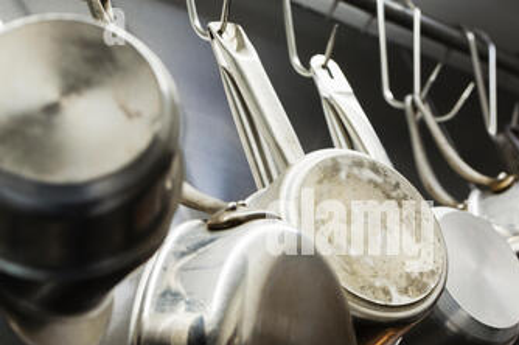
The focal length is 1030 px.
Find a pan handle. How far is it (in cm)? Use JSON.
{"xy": [254, 104], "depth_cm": 89.1}
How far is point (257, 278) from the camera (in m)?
0.680
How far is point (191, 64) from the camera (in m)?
1.041
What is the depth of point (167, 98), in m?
0.583
